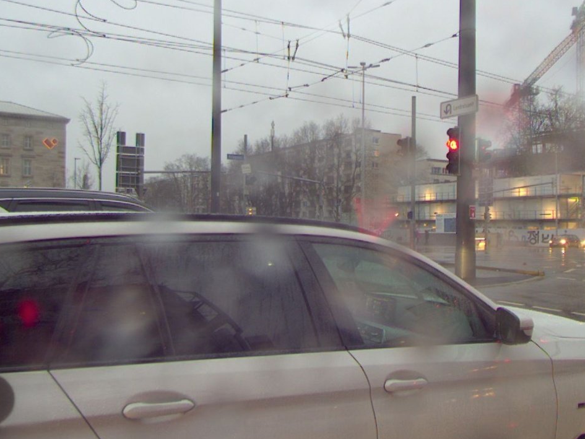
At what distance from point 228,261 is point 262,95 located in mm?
21359

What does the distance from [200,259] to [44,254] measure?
55 centimetres

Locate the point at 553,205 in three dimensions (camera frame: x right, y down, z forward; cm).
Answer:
(3197, -164, 7560)

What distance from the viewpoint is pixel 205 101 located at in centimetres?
2305

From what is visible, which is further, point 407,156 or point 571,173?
point 571,173

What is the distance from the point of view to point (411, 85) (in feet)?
49.5

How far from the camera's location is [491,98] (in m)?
14.5

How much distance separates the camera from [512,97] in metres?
14.3

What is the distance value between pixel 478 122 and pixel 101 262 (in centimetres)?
1371

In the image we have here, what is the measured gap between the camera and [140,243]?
211cm

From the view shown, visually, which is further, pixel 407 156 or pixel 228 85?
pixel 228 85

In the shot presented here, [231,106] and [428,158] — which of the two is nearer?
[428,158]

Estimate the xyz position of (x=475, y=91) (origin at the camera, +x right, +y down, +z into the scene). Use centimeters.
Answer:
(428, -287, 1439)

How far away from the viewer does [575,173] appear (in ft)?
255

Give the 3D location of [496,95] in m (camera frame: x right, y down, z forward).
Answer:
(4.77, -2.80, 14.42)

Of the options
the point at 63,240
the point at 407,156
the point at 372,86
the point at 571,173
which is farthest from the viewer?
the point at 571,173

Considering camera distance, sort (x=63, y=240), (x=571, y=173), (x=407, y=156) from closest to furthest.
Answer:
(x=63, y=240) → (x=407, y=156) → (x=571, y=173)

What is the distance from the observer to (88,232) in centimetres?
199

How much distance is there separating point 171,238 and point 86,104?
2073 cm

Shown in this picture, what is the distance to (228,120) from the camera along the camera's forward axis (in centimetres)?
2314

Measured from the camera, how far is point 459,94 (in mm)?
14741

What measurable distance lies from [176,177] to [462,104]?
13398 mm

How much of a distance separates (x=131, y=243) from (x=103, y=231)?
0.11 m
